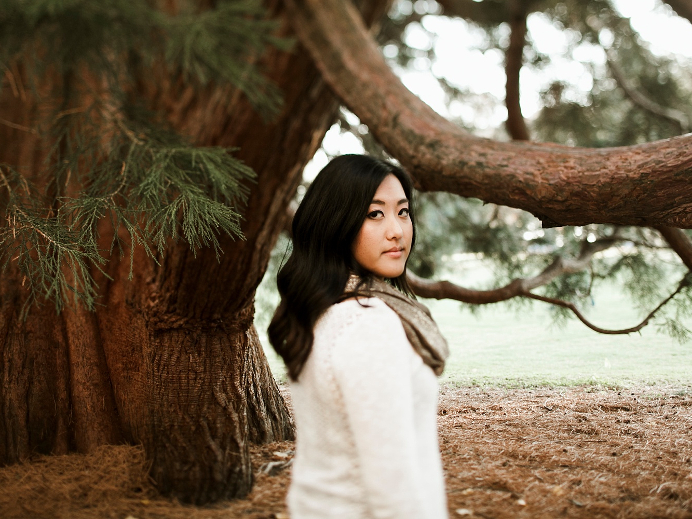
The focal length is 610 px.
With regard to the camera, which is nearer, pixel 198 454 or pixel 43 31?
pixel 43 31

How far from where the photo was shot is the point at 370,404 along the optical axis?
101 centimetres

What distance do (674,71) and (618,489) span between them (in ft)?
10.3

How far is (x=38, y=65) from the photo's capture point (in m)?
1.35

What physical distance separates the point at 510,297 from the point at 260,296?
2166 millimetres

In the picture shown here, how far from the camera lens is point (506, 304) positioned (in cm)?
429

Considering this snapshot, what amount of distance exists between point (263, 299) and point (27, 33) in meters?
3.65

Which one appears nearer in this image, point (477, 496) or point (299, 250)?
point (299, 250)

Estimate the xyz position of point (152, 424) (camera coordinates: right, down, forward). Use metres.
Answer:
(-0.69, 0.59, 2.15)

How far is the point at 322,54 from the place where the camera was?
1.97 meters

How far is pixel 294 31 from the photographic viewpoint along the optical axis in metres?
2.00

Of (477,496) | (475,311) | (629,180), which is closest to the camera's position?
(629,180)

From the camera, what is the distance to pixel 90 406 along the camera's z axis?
2361mm

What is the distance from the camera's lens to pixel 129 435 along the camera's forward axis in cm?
237

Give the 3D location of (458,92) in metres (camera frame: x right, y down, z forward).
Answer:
(0.85, -1.27, 4.63)

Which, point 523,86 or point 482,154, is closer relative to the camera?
point 482,154

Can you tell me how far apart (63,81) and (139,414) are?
4.12 feet

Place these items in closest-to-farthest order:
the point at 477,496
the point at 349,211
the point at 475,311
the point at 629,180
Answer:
the point at 349,211
the point at 629,180
the point at 477,496
the point at 475,311

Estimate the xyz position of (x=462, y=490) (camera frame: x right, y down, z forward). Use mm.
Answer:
(399, 789, 2089)

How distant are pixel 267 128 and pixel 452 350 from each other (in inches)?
99.9

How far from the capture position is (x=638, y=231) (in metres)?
3.94

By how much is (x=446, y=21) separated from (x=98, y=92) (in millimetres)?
3256

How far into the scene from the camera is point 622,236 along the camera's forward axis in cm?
386
